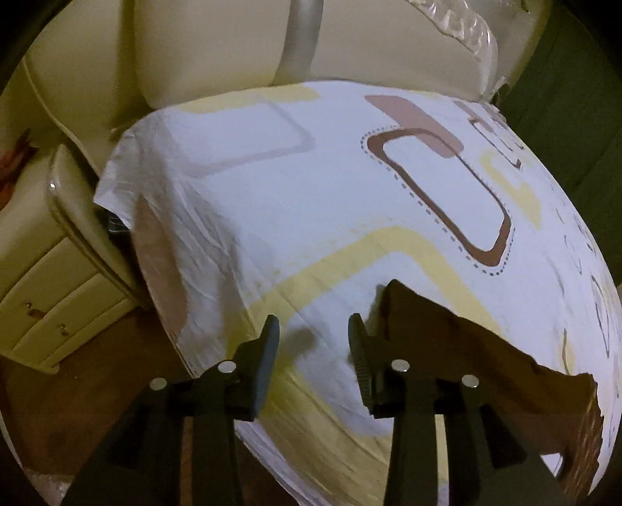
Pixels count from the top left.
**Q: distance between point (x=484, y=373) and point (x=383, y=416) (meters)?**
Around 0.147 m

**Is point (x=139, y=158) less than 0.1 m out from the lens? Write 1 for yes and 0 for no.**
0

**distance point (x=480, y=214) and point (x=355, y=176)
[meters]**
Around 0.175 m

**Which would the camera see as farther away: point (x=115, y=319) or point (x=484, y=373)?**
Point (x=115, y=319)

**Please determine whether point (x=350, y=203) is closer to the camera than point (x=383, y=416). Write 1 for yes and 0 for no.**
0

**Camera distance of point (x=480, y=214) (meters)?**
Around 0.243 m

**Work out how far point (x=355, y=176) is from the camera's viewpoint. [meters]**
Around 0.214 m

